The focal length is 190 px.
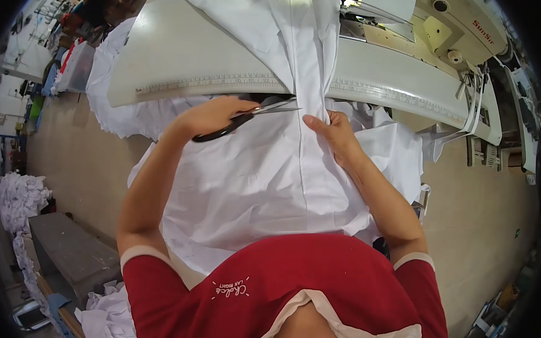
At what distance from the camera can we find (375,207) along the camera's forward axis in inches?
11.84

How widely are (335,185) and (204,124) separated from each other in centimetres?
25.3

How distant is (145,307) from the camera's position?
13.8 cm

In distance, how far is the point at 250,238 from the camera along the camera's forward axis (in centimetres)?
30.4

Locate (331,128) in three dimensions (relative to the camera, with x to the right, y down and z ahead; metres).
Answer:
(0.098, -0.065, 0.290)

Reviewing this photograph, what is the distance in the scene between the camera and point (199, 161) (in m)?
0.39

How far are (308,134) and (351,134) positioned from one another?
0.07 metres

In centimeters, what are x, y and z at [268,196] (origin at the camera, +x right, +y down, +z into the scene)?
(-0.4, 5.3, 36.6)

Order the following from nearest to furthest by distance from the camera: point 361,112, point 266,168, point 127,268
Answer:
point 127,268 → point 266,168 → point 361,112

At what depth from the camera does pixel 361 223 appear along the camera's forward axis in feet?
0.94

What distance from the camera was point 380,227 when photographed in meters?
0.30

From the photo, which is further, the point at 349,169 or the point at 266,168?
the point at 266,168

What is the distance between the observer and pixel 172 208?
0.39m

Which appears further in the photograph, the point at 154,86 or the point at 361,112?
the point at 361,112

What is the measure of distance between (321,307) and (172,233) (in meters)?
0.52

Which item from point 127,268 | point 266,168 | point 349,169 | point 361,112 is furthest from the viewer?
point 361,112

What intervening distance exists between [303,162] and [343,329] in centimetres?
28.9

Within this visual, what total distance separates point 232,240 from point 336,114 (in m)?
0.29

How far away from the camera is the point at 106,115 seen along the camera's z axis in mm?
677

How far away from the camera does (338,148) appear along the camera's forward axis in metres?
0.29

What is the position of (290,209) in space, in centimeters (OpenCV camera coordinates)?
(3.4, 7.0, 31.8)

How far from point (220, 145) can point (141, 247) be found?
0.26 meters
